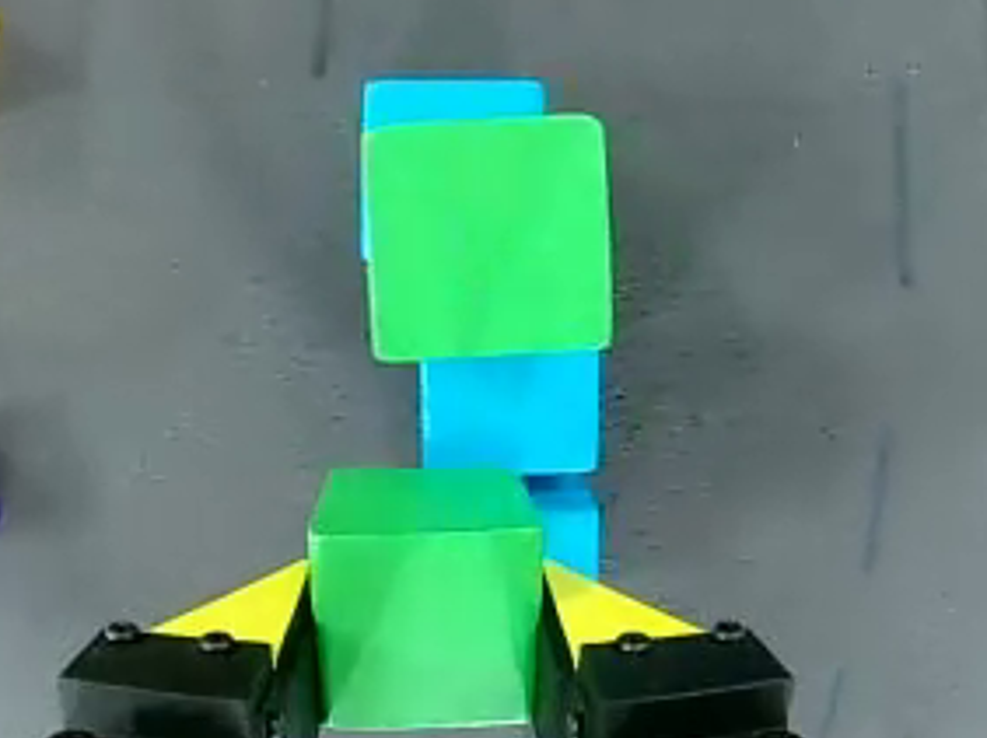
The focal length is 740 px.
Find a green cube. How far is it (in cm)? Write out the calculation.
Pixel: (488, 208)
Opposite edges: (373, 245), (607, 231)
Apparent size = sqrt((607 - 373)**2 + (245 - 231)**2) = 234 px
True size ~ 2.8 cm
Distance = focal length * true size / apparent size = 740 * 2.8 / 234 = 8.9 cm
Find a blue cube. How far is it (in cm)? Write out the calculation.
Pixel: (495, 414)
Opposite edges: (421, 412), (600, 412)
Apparent size = 600 - 421 = 179 px
True size ~ 2.9 cm
Distance = focal length * true size / apparent size = 740 * 2.9 / 179 = 12.0 cm
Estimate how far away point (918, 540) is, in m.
0.149
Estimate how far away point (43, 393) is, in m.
0.153
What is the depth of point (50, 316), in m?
0.152
